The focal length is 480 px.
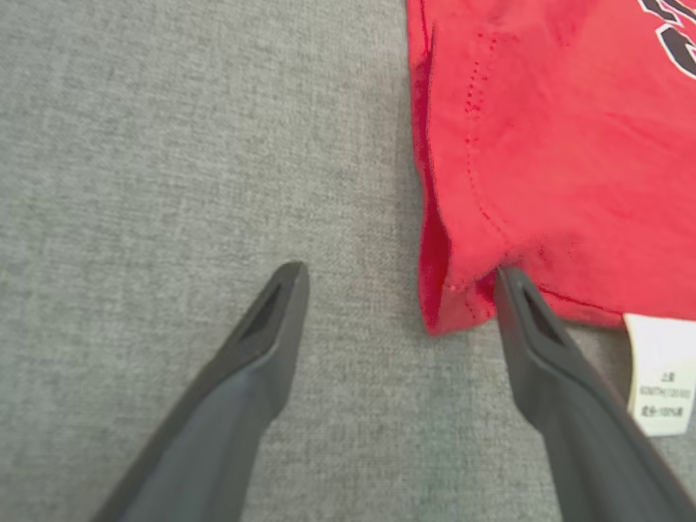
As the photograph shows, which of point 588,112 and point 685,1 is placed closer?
point 588,112

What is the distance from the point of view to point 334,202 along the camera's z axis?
0.118 m

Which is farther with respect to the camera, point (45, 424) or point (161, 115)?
point (161, 115)

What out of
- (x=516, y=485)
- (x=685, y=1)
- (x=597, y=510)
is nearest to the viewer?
(x=597, y=510)

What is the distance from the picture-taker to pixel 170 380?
0.092 m

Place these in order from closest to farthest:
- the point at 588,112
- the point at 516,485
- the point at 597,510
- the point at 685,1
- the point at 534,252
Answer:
the point at 597,510
the point at 516,485
the point at 534,252
the point at 588,112
the point at 685,1

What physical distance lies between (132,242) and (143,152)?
0.86 inches

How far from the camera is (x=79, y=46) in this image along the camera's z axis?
0.114 metres

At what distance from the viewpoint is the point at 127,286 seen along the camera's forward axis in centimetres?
9.6

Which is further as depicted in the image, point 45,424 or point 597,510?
point 45,424

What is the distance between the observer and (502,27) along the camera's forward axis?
15.2cm

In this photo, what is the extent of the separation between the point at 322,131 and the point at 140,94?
0.143 feet

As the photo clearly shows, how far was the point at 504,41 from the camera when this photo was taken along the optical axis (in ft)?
0.487

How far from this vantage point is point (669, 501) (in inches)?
2.29

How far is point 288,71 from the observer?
0.428ft

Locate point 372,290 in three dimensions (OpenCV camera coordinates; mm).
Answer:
(6, 7, 112)

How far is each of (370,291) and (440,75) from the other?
0.235ft

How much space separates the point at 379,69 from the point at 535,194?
6.0 cm

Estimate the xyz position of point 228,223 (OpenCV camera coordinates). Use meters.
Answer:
(-0.026, -0.008, 0.107)

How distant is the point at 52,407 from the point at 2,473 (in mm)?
12

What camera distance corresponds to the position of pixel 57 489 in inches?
3.20

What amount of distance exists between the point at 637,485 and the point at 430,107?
0.346ft

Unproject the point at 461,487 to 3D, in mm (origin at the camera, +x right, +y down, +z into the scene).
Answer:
(24, 49, 101)
